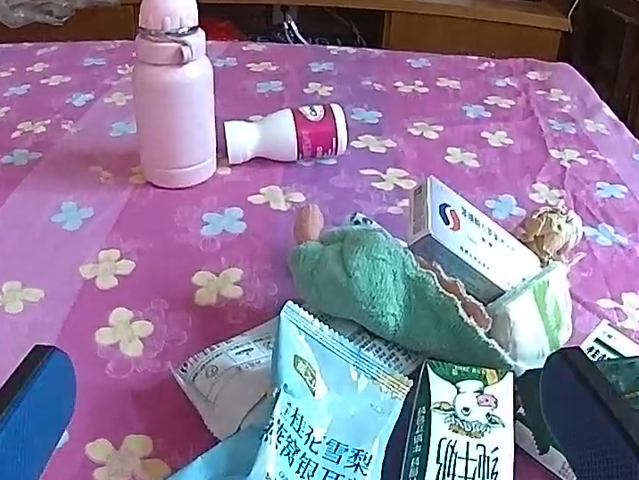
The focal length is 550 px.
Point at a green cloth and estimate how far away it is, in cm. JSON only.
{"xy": [385, 297], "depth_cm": 27.8}
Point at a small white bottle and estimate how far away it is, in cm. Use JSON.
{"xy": [289, 138], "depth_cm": 49.0}
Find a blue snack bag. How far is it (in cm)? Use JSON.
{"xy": [285, 472], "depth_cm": 20.1}
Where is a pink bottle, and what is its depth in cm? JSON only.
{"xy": [173, 89], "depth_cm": 42.0}
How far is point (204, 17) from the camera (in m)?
1.548
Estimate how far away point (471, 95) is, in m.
0.697
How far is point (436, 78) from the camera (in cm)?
74.4
